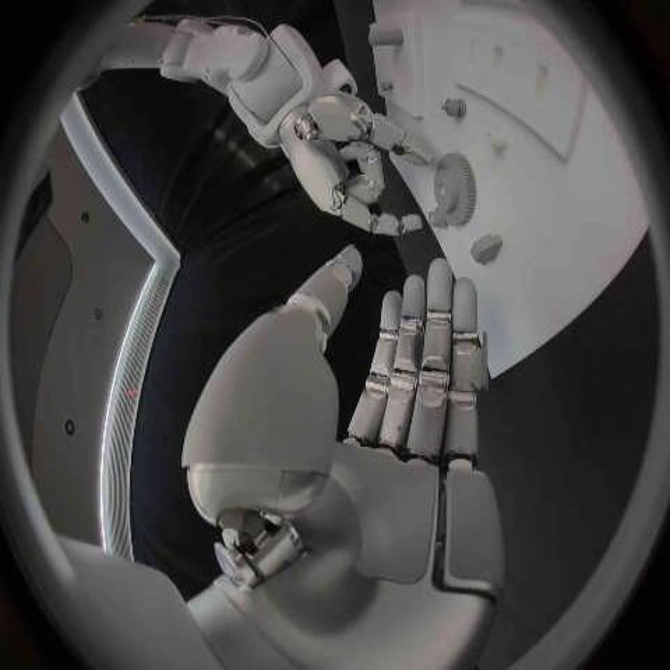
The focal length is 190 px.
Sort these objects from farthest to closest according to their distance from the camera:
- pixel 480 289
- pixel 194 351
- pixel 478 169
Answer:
1. pixel 194 351
2. pixel 480 289
3. pixel 478 169

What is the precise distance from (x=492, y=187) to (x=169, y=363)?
4.741ft

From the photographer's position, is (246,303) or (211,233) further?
(211,233)

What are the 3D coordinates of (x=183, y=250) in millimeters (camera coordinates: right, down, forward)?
(-1331, -562, 1255)

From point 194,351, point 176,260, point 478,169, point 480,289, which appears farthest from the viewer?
point 176,260

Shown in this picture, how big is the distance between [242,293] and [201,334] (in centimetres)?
31.4

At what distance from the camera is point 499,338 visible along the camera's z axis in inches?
5.42

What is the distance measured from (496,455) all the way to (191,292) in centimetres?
156.7

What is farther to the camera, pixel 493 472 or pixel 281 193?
pixel 281 193

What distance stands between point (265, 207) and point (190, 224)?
2.087 ft

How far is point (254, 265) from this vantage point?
106.6 cm

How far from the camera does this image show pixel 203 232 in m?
1.250

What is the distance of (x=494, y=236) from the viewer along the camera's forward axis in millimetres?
114

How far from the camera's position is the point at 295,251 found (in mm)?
1049

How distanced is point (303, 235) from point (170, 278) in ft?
3.710

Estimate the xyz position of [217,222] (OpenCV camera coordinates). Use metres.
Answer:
(-0.981, -0.709, 1.258)

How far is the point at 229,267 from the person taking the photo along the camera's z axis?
1109 mm

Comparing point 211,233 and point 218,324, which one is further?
point 211,233

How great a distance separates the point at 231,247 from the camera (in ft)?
3.916

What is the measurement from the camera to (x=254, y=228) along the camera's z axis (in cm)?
123.4

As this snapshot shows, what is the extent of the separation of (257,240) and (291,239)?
0.862ft

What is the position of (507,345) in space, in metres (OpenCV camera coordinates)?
(0.147, 0.009, 0.127)

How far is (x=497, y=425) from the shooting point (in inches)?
5.76
